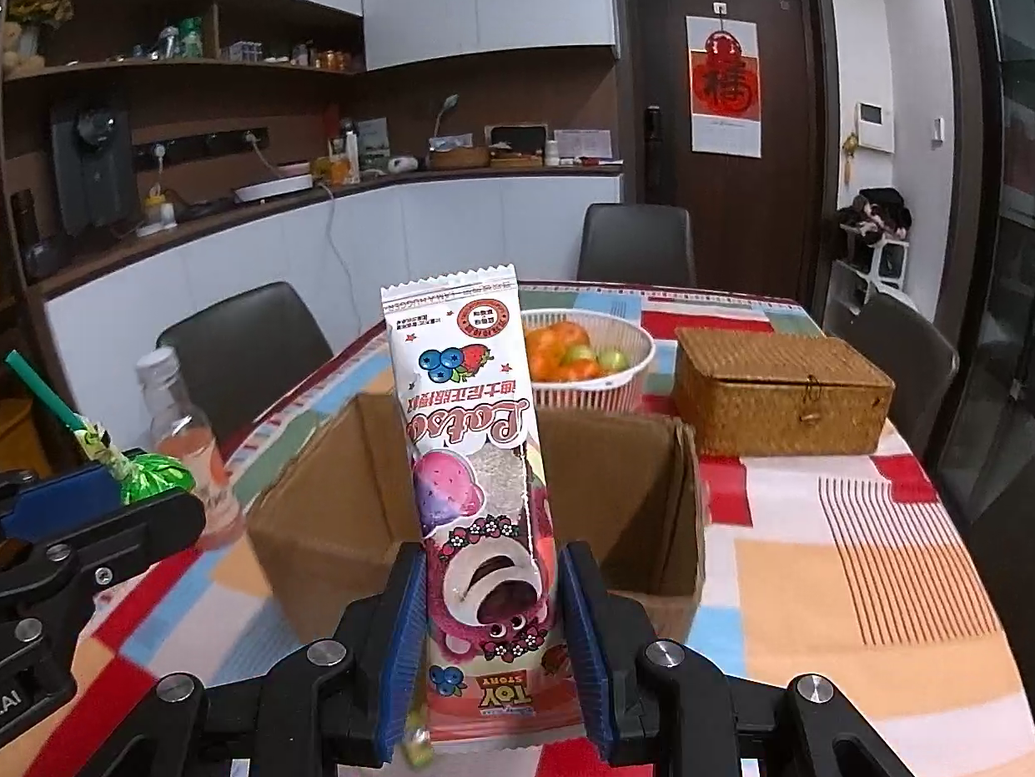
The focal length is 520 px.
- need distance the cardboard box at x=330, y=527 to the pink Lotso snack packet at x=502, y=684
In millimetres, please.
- 259 millimetres
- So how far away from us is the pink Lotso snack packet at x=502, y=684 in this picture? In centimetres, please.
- 10.3 centimetres
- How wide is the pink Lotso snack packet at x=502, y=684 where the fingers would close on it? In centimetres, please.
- 2.9 centimetres
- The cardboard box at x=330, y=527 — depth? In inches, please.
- 13.2 inches
